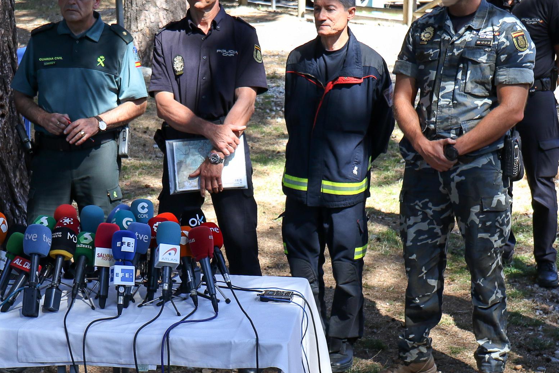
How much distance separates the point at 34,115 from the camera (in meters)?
4.76

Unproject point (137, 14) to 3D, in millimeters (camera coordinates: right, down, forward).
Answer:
(-1758, -2134, 11513)

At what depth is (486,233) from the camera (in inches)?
179

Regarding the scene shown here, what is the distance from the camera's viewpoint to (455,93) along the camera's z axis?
14.7ft

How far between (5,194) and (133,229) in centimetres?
271

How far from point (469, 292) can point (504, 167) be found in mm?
1979

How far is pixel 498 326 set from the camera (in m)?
4.69

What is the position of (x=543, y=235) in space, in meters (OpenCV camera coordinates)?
(1.74, 0.32, 6.40)

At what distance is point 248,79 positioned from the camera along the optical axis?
16.1 ft

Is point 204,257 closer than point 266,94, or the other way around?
point 204,257

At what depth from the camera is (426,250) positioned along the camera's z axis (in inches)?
187

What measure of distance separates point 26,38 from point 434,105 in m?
10.8

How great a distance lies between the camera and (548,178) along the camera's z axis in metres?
6.29

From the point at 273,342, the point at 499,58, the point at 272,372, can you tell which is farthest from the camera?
the point at 272,372

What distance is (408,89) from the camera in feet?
15.4

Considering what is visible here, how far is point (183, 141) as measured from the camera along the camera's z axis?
4.84 metres

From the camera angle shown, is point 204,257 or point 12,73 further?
point 12,73

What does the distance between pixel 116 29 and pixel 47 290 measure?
1924 mm

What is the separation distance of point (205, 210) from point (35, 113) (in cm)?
319

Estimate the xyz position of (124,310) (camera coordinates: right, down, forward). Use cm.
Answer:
(-58, 47, 346)

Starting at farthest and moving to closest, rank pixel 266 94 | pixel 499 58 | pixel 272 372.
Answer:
pixel 266 94 > pixel 272 372 > pixel 499 58

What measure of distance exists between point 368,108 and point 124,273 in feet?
6.36
